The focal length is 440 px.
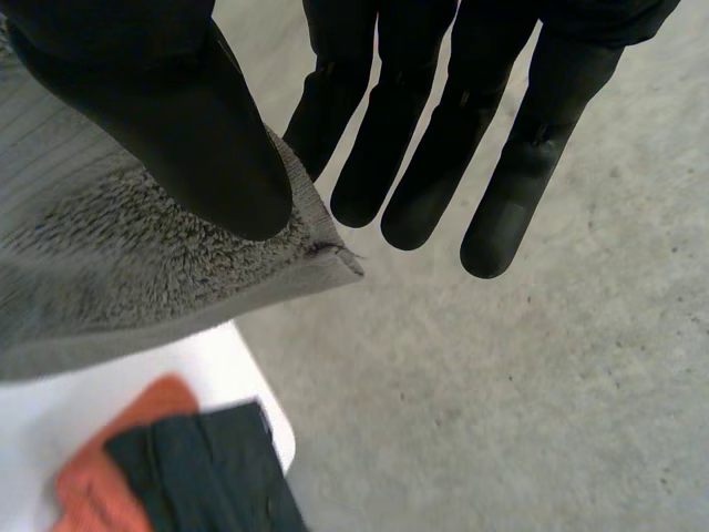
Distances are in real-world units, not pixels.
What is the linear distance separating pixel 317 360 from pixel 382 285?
18.3 cm

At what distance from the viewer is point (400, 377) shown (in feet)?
2.338

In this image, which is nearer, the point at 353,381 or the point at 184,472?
the point at 184,472

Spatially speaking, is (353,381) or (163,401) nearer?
(163,401)

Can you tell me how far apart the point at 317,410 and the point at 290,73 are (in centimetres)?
56.9

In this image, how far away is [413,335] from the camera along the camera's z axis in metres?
0.699

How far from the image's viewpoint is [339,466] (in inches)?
30.11

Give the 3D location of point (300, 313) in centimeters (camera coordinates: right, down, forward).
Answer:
(-8.7, 8.8, 76.1)

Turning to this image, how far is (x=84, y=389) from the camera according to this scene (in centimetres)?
43.6

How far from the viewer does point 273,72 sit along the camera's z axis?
699 millimetres

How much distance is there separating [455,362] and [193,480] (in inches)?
16.67

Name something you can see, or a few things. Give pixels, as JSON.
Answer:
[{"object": "dark folded garment", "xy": [212, 478]}]

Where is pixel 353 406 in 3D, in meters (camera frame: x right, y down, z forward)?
(0.006, 0.249, 0.755)

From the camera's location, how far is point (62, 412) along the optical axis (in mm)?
405

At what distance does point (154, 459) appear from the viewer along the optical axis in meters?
0.370

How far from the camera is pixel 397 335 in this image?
710 millimetres

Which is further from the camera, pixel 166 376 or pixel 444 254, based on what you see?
pixel 444 254

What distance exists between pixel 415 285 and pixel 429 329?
0.073m
